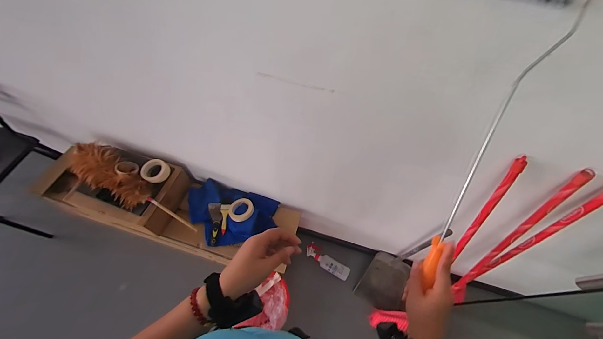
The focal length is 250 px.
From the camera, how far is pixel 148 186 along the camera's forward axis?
3.875ft

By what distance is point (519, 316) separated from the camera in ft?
4.702

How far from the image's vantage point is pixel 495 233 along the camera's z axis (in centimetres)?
92.7

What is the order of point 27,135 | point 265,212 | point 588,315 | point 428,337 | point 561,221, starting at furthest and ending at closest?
point 27,135
point 265,212
point 588,315
point 561,221
point 428,337

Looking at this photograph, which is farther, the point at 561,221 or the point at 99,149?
the point at 99,149

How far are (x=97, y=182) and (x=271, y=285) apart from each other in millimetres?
953

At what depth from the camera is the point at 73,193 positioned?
1243 millimetres

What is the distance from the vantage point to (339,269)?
144.1 cm

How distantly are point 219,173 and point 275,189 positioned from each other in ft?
1.063

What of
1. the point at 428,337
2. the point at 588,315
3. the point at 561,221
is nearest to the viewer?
the point at 428,337

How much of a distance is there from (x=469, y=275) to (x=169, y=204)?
140.1 cm

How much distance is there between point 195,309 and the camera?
0.360m

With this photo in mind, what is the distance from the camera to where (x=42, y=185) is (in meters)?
1.487

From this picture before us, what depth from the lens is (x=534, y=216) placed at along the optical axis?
2.330ft

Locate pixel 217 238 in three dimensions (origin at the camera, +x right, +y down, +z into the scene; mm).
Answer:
(-409, 337, 1231)

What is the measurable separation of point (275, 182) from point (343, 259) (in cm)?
66.7

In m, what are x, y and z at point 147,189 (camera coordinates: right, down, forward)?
(-0.712, 0.095, 1.176)

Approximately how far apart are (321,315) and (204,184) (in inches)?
38.01

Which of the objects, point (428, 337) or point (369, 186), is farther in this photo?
point (369, 186)

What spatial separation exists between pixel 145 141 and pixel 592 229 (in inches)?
72.29

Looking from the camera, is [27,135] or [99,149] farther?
[27,135]

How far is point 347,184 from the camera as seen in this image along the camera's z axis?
102.5cm

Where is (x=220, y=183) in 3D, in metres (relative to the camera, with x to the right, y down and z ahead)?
(-0.436, 0.074, 1.357)
